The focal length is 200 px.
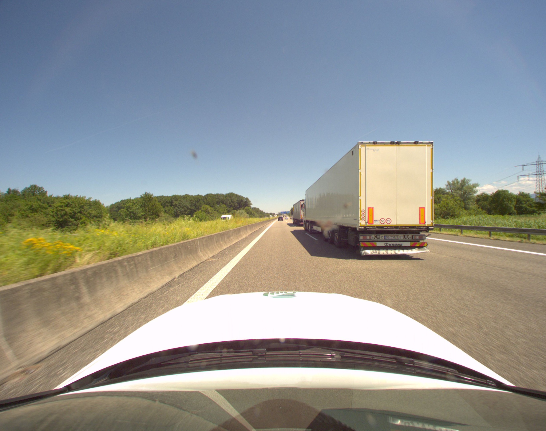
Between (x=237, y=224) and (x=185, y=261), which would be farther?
(x=237, y=224)

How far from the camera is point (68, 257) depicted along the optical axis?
313cm

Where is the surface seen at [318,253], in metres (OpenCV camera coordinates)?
(1.70, 1.59, 8.41)

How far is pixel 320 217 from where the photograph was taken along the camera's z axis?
13430 mm

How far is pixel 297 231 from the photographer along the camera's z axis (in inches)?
829

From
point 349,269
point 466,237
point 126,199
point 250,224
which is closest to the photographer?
point 349,269

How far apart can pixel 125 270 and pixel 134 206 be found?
2658 inches

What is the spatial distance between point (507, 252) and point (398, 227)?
19.7ft

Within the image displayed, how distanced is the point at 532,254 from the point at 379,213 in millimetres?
6983

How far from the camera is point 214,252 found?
8223 millimetres

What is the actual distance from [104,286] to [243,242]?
30.4 feet

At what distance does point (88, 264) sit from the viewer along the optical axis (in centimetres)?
350

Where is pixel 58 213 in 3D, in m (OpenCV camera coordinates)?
(-42.92, -0.17, 40.08)

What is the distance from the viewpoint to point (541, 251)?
8.08 metres

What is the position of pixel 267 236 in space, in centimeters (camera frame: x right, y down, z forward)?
(-74, 171, 1589)

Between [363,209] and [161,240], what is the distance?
6.01m

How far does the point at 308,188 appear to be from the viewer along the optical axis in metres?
18.3

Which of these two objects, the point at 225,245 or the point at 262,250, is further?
the point at 225,245

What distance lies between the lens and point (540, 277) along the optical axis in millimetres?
4841

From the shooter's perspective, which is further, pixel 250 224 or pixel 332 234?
pixel 250 224

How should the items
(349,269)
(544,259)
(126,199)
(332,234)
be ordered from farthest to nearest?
(126,199)
(332,234)
(544,259)
(349,269)

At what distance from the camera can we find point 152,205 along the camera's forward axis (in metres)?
66.2

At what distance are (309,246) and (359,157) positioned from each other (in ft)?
16.7
